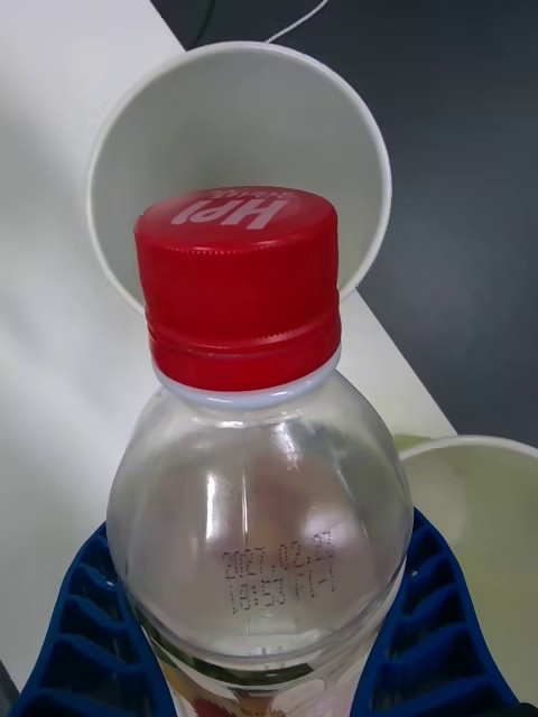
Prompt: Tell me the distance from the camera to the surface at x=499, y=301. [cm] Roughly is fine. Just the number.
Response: 61

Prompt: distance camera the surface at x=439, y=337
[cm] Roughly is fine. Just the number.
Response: 60

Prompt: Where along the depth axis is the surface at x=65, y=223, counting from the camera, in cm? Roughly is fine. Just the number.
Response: 56

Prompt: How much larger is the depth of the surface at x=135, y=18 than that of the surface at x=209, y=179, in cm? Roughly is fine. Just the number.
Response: 13

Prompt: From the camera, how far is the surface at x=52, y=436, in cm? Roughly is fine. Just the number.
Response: 54

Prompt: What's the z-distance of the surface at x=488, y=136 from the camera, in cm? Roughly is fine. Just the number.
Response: 65

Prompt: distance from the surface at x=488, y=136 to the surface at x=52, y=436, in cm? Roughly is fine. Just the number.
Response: 74

